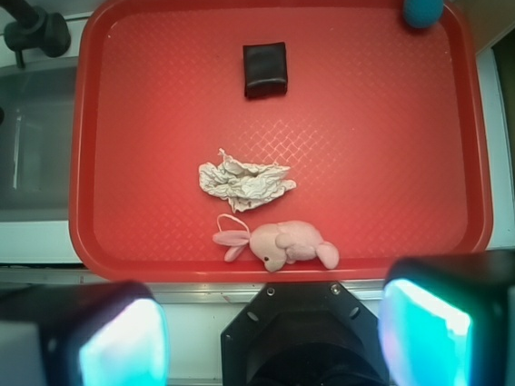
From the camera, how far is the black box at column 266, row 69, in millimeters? The black box at column 266, row 69 sits 287 mm from the camera.
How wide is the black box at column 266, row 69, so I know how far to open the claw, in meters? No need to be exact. The real-world width of the black box at column 266, row 69 is close to 0.04 m.
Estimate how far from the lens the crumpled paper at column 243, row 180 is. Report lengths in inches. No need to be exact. The crumpled paper at column 243, row 180 has a depth from the camera of 11 in.
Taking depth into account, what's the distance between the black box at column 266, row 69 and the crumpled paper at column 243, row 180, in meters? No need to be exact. distance from the black box at column 266, row 69 to the crumpled paper at column 243, row 180 is roughly 0.11 m
